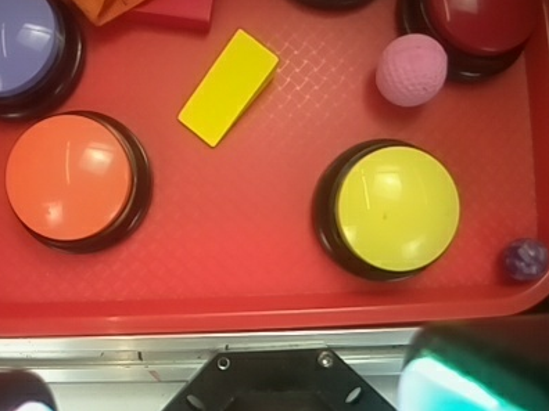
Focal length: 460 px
[INFO] farther object (the surface at (83, 201) | the surface at (234, 249)): the surface at (234, 249)
[INFO] camera depth of the surface at (128, 399): 290 millimetres
[INFO] the surface at (147, 353) range from camera: 294 millimetres
[INFO] the surface at (533, 145) distance to camera: 333 millimetres
[INFO] the surface at (291, 139) camera range: 313 millimetres
[INFO] the surface at (137, 122) depth estimate: 303 millimetres
